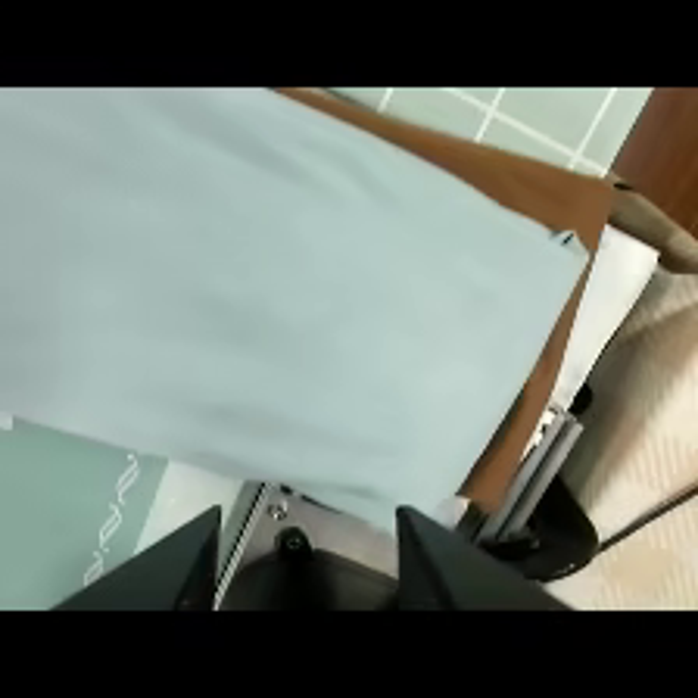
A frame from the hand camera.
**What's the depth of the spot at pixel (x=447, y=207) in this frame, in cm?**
37.7

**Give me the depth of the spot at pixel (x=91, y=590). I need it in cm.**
13.8

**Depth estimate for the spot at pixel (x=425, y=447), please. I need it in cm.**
41.9

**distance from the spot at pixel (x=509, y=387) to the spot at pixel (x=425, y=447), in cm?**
5.9

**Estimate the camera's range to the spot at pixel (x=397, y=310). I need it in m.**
0.393

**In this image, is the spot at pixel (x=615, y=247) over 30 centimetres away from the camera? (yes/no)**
Yes.

